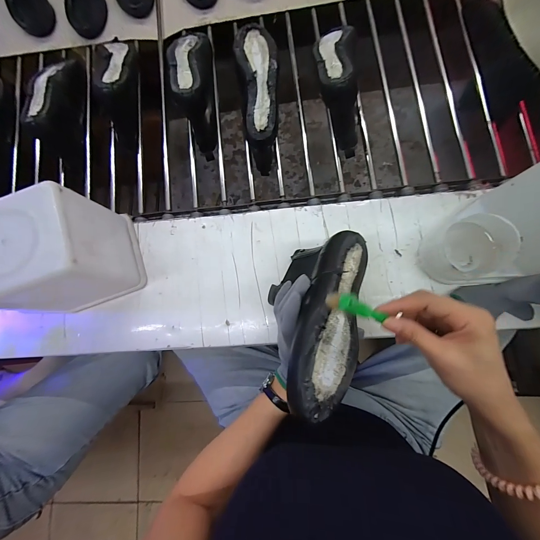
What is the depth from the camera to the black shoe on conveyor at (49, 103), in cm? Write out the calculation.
Opposite edges: (73, 58), (64, 161)
Actual span across the line of sight ≈ 21.1 cm
Span in pixels = √((73 - 64)² + (161 - 58)²) = 103 px
Focal length ≈ 260 px
Depth = focal length × actual span / span in pixels = 260 × 21.1 / 103 = 53.3 cm
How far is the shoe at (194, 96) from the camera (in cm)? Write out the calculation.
Opposite edges: (198, 32), (207, 161)
Actual span across the line of sight ≈ 25.4 cm
Span in pixels = √((207 - 198)² + (161 - 32)²) = 129 px
Depth = focal length × actual span / span in pixels = 260 × 25.4 / 129 = 51.2 cm
